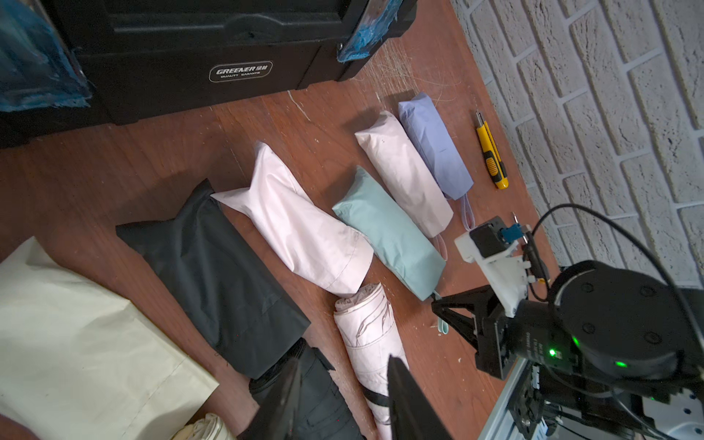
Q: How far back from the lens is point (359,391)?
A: 28.8 cm.
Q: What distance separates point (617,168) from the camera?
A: 51.2 cm.
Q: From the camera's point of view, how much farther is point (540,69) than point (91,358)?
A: 35.8 cm.
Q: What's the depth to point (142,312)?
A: 20.6 cm.
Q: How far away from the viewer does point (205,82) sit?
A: 21.6 cm.
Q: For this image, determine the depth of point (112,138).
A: 21.7 cm.
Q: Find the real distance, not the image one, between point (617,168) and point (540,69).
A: 25.1 cm.
